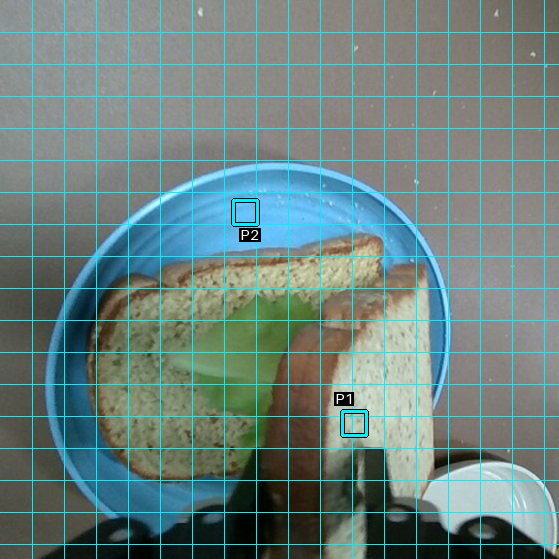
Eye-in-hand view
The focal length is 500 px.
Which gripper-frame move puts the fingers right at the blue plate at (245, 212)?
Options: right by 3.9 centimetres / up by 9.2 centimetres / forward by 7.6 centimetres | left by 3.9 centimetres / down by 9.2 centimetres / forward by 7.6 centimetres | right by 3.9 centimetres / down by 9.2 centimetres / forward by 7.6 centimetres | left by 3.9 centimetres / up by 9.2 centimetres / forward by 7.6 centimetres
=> left by 3.9 centimetres / up by 9.2 centimetres / forward by 7.6 centimetres
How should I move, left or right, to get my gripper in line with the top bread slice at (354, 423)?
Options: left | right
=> right
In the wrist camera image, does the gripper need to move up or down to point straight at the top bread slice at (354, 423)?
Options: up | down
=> up
